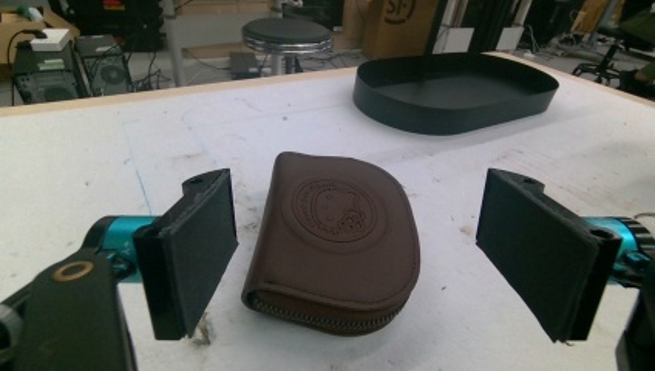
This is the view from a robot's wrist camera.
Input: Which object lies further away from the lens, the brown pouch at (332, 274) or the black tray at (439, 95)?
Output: black tray
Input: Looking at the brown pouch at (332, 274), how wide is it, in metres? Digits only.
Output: 0.084
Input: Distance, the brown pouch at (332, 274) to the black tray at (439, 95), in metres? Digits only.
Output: 0.359
